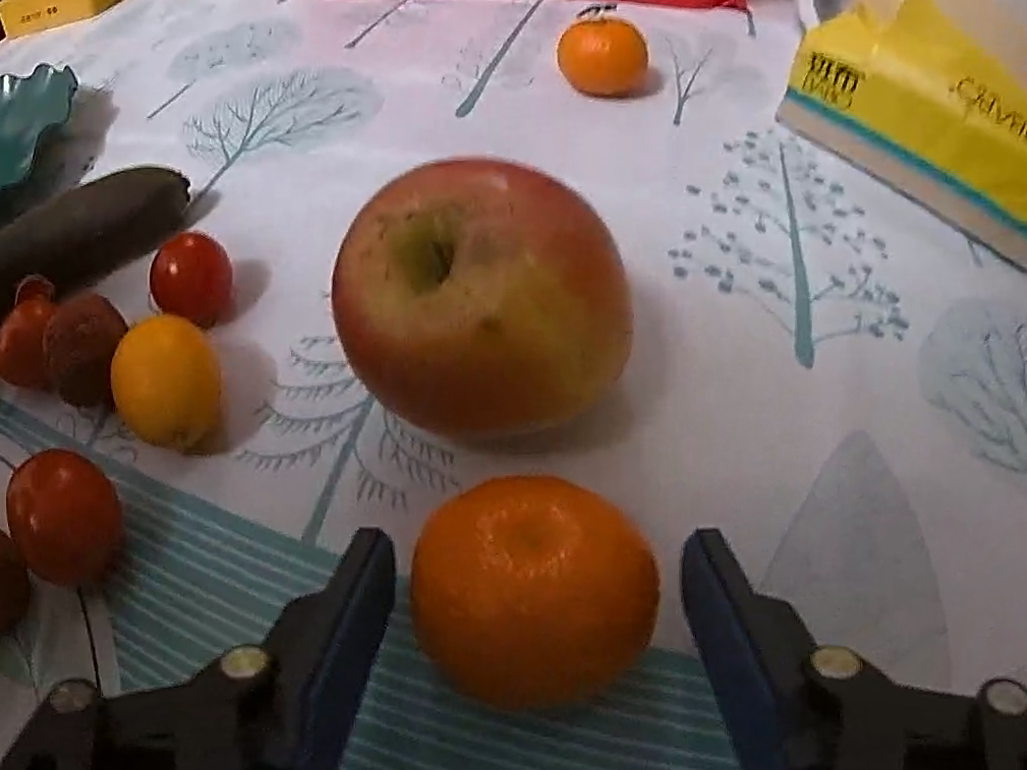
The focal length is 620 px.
If you reflected this image in a mirror held along its bottom edge, would the reflection show the yellow tissue pack to the left or right of the red apple? Format: JSON
Answer:
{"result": "right"}
In a mirrored copy of the camera image, which side of the red apple would the yellow tissue pack appear on: right or left? Format: JSON
Answer:
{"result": "left"}
Turn the image a quarter turn counterclockwise. Which of the mandarin at (x=533, y=590) or the yellow tissue pack would then be further left? Format: JSON
Answer:
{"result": "the yellow tissue pack"}
Would the yellow tissue pack need a longer hook than the red apple to pull it in to the camera? Format: JSON
Answer:
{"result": "yes"}
